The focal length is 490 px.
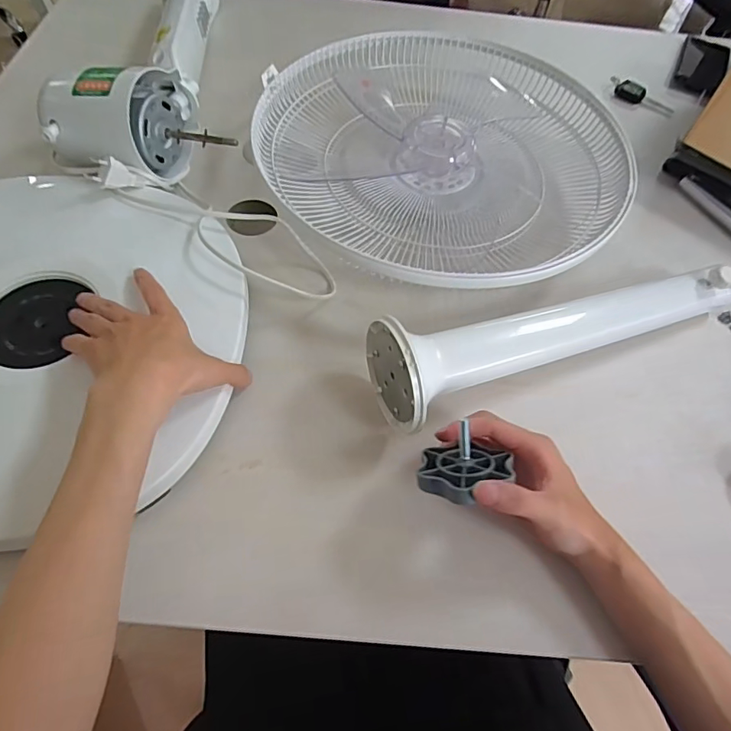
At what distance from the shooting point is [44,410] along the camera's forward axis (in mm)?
399

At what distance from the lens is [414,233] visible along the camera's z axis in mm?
565

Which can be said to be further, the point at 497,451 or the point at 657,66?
the point at 657,66

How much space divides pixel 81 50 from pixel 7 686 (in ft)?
2.658

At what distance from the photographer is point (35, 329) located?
17.91 inches

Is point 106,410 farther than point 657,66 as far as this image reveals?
No

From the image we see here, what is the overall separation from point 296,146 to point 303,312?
22.2cm

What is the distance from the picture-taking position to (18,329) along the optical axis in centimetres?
45.2

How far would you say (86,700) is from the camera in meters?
0.289

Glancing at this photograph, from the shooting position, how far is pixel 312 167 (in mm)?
594

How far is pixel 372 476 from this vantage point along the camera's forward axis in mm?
449

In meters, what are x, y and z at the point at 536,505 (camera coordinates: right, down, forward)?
(0.120, 0.098, 0.343)

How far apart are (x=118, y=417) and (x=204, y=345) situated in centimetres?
13.9

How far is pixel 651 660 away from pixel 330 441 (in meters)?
0.302

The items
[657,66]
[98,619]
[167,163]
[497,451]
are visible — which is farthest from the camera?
[657,66]

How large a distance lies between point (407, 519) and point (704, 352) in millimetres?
381

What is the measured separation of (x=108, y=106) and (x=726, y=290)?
2.187 ft

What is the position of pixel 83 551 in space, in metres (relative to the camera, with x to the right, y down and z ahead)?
(-0.173, 0.114, 0.300)

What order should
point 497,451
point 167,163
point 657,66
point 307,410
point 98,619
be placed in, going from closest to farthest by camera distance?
point 98,619 → point 497,451 → point 307,410 → point 167,163 → point 657,66

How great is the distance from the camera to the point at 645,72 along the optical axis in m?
0.778

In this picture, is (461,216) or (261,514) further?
(461,216)

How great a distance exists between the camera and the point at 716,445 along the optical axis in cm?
47.9

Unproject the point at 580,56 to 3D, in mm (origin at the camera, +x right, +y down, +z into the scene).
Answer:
(349, -501, 793)
